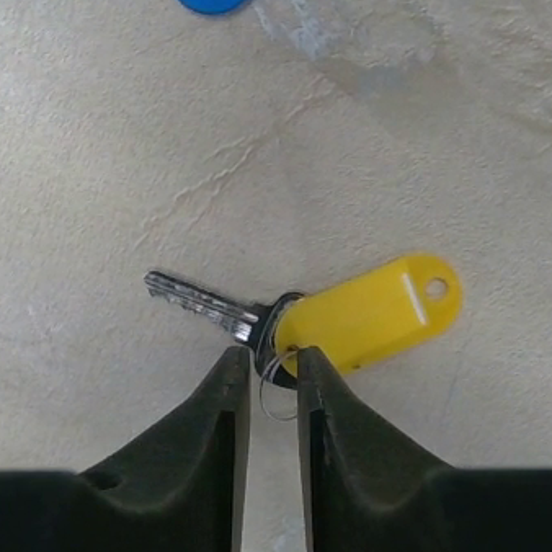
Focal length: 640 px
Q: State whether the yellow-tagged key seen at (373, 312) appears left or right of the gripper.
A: Right.
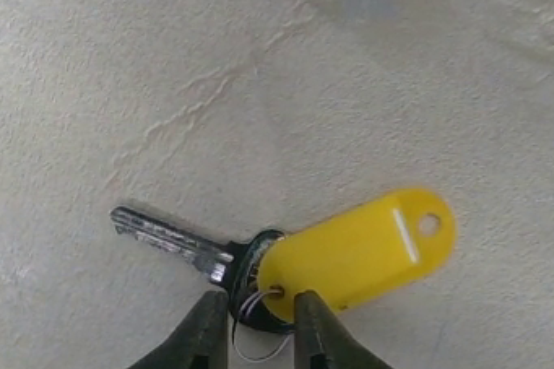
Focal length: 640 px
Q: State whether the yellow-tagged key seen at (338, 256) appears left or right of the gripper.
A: Right.
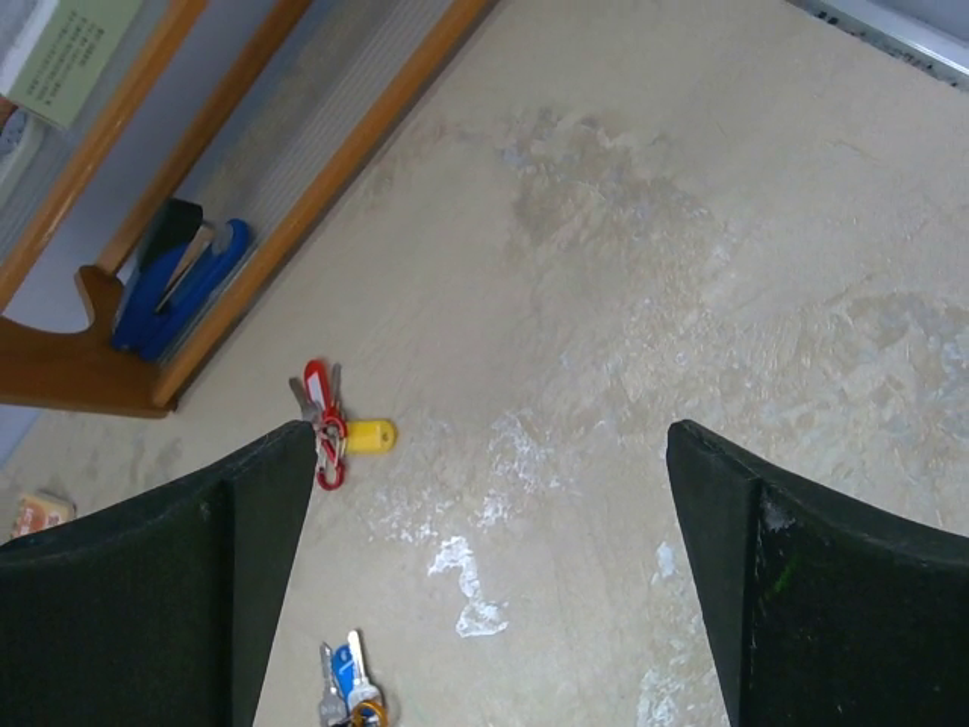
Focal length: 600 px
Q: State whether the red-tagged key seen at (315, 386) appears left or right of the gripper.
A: Left.
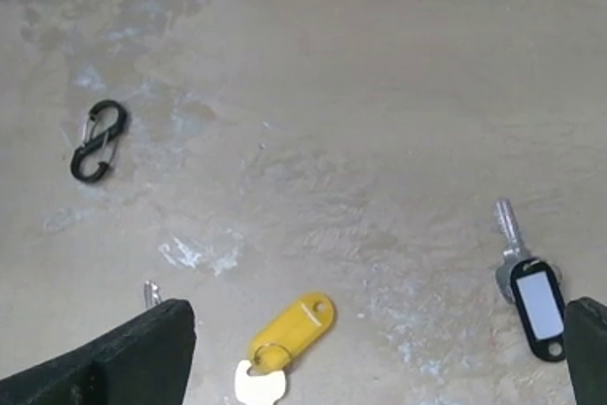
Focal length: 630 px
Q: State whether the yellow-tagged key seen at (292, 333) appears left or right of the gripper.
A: Left.
